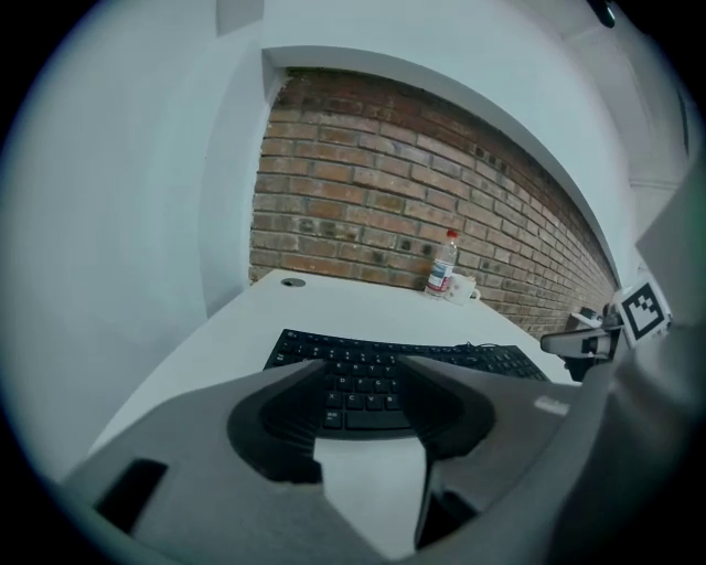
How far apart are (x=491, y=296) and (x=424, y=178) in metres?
0.574

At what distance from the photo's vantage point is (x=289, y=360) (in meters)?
0.169

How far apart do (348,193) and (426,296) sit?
40.3 cm

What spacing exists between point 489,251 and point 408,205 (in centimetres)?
38.6

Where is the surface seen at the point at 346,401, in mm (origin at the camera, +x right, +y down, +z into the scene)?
(-9, 113, 138)

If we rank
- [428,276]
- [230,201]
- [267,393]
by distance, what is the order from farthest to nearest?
[428,276]
[230,201]
[267,393]

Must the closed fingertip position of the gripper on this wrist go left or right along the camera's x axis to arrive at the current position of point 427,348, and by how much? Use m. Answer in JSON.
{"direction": "right", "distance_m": 0.097}

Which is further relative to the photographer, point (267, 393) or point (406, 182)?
point (406, 182)

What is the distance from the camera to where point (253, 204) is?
1.442 ft

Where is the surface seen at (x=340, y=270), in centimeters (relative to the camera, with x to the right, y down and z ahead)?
(-5.1, -3.4, 52.9)

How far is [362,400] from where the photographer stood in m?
0.141

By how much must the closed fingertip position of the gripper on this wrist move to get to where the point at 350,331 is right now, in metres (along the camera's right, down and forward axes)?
(-0.019, 0.035, 0.174)

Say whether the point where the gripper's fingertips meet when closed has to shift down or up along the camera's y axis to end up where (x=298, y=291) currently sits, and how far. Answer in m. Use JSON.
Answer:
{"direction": "up", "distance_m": 0.028}

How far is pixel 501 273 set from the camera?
589 millimetres

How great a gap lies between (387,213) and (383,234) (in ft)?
0.217

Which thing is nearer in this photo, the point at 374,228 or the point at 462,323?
the point at 462,323

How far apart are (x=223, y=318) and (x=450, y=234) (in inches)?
23.08

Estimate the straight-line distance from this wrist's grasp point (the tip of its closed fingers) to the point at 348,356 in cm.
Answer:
9.0

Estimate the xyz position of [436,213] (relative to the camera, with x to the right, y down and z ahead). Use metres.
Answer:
(0.262, -0.223, 0.495)

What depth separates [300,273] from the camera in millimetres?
517

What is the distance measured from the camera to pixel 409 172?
450 millimetres

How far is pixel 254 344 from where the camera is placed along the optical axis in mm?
204

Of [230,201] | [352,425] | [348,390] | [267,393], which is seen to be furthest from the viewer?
[230,201]

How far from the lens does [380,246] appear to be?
0.515 m

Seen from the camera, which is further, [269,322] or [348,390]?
[269,322]

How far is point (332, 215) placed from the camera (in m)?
0.474

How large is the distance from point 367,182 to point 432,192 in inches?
8.42
